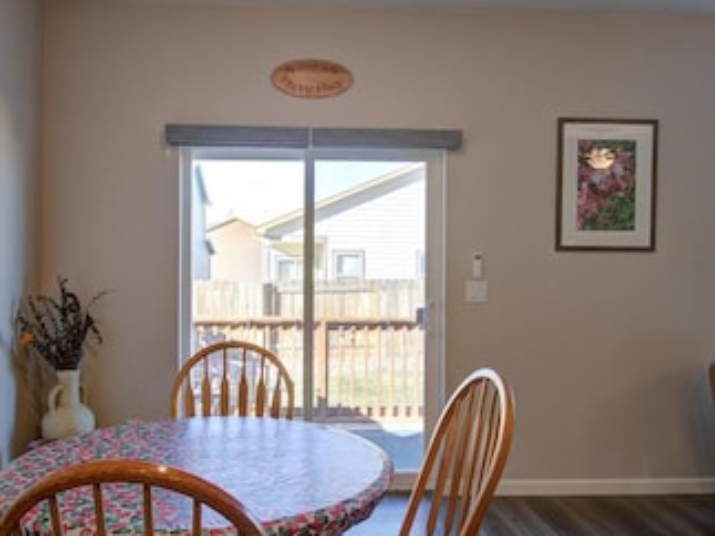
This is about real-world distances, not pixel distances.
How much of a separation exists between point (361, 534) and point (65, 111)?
8.33 feet

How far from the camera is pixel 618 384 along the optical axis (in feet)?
11.7

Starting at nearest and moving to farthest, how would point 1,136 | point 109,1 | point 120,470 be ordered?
point 120,470 → point 1,136 → point 109,1

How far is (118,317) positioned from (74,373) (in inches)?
17.1

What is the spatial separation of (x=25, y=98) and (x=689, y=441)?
12.7 ft

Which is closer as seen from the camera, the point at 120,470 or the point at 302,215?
the point at 120,470

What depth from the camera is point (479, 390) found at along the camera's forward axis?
182cm

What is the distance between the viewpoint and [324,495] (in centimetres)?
136

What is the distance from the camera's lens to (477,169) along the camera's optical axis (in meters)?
3.52

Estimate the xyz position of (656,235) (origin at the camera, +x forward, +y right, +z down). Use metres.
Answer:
(3.63, 1.60, -0.16)

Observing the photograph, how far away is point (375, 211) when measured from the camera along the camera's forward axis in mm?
3527

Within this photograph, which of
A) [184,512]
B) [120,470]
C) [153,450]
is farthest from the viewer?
[153,450]

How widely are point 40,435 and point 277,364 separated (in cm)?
141

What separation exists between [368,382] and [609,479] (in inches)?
54.9

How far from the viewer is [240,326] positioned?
3.45 metres

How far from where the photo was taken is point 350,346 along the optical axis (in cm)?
352

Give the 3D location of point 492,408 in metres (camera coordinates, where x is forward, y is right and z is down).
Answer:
(1.72, 0.35, 0.37)

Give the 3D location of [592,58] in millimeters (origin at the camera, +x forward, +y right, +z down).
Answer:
(3614, 1236, -1106)

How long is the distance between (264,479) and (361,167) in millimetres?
2292

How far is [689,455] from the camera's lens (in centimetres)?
360

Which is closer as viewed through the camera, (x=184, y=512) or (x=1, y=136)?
(x=184, y=512)

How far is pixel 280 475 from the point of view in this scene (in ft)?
4.91
